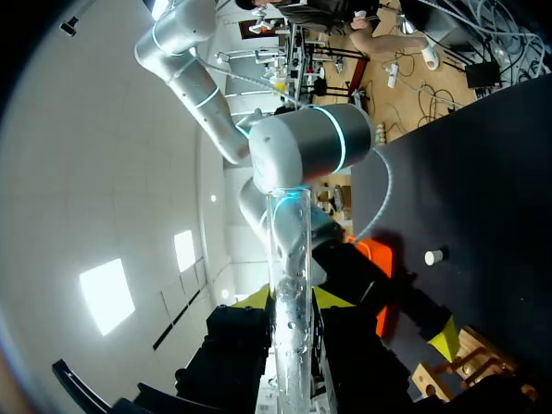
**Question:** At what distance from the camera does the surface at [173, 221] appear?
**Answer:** 2736 mm

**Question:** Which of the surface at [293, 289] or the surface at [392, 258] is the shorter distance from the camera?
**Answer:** The surface at [293, 289]

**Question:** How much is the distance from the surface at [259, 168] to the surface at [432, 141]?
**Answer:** 274 mm

